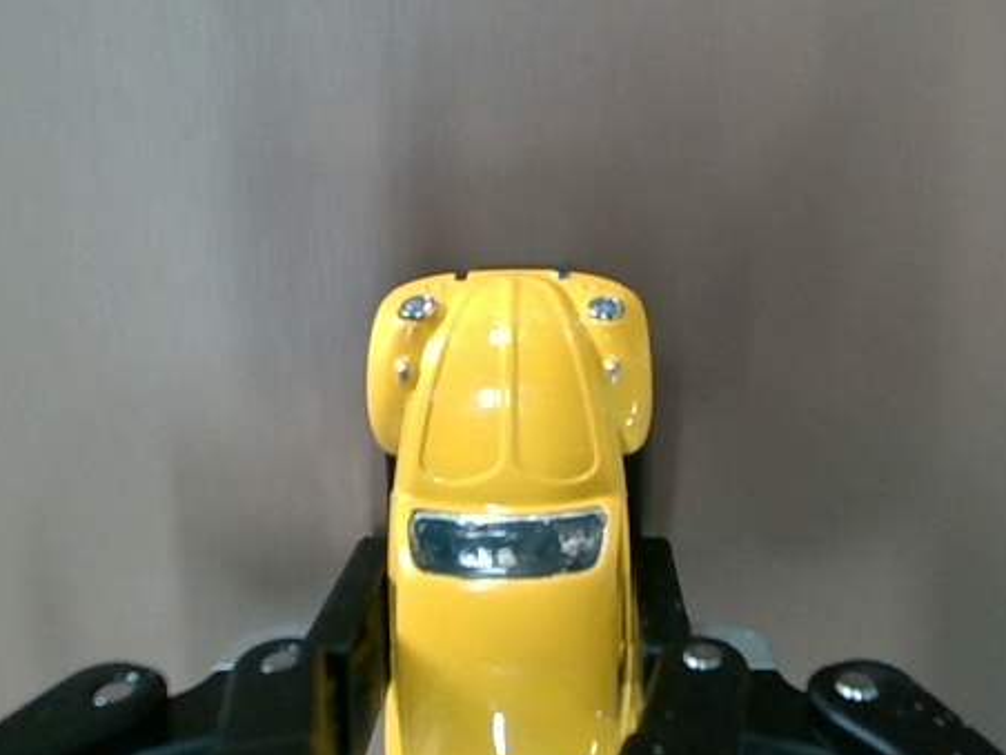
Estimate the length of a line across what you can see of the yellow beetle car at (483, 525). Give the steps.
True size ≈ 3.6 cm
Opposite edges: (390, 525), (628, 525)
Size in the image = 628 − 390 = 238 px
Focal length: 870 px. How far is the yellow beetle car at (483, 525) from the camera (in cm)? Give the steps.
Distance = focal length × true size ÷ size in the image = 870 × 3.6 ÷ 238 = 13.2 cm
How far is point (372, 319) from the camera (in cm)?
15.0
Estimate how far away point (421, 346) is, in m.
0.136
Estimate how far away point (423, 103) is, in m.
0.146
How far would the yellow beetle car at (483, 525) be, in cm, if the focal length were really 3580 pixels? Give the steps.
Distance = focal length × true size ÷ size in the image = 3580 × 3.6 ÷ 238 = 54.2 cm
